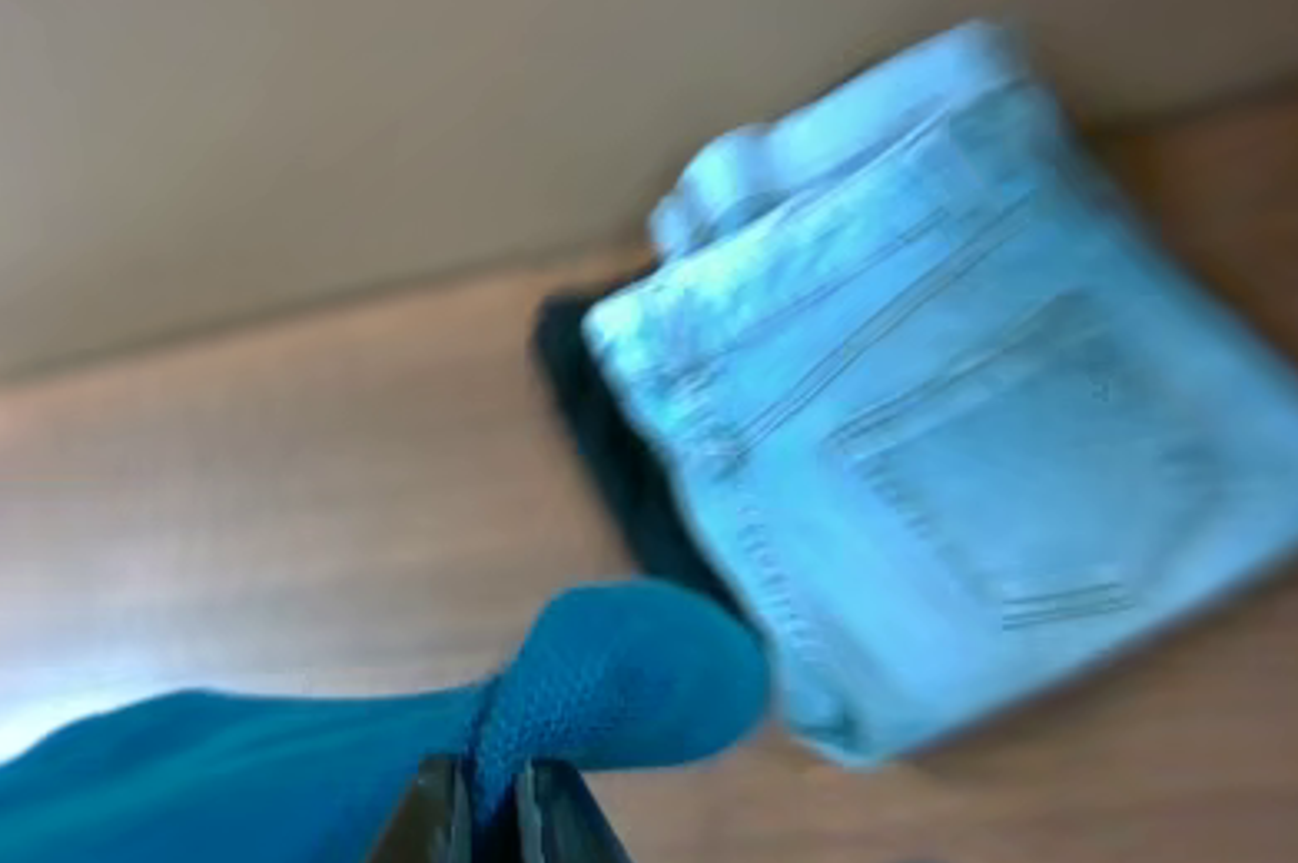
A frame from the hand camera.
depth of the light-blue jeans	0.450 meters
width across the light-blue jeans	0.237 meters
